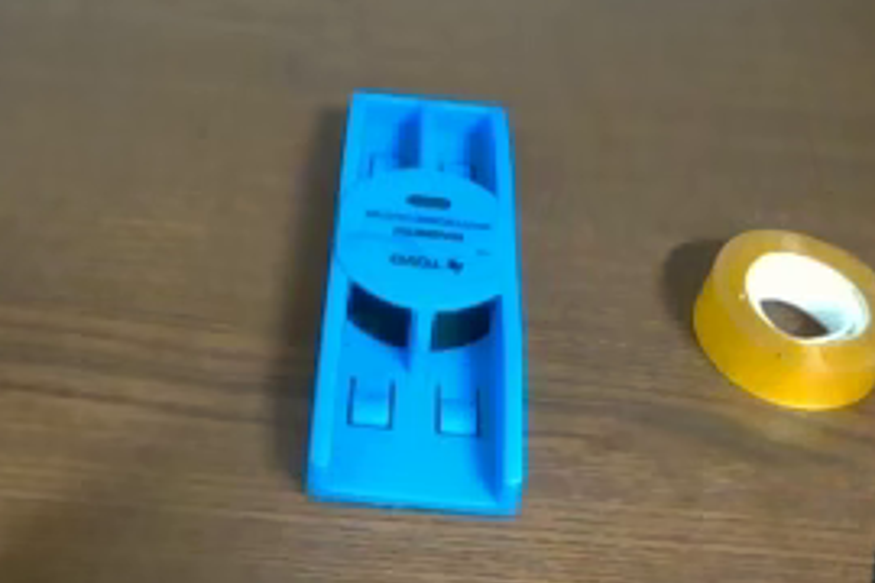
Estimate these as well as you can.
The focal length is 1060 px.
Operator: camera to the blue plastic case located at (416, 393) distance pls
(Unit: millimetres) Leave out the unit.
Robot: 276
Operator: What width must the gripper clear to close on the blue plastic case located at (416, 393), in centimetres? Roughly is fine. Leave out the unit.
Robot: 5
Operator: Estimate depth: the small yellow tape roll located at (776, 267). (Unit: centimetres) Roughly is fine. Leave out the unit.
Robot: 32
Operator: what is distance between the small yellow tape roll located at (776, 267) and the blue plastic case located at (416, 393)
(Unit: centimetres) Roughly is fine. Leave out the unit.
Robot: 12
